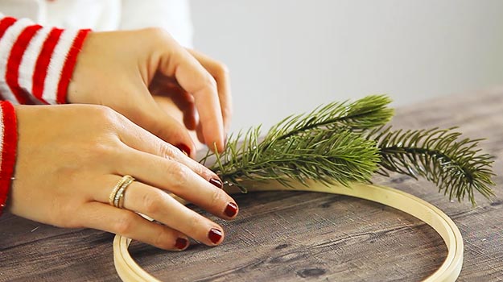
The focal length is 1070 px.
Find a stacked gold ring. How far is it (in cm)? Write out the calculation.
Pixel: (120, 192)
Edge pixels: (113, 205), (128, 176)
Size in the image = sqrt((128 - 113)**2 + (205 - 176)**2) = 33 px
Physical size ~ 2.1 cm
Depth = focal length * physical size / size in the image = 1070 * 2.1 / 33 = 68.1 cm
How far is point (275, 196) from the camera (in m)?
0.772
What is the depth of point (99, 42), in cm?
82.9
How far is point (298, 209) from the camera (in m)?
0.749
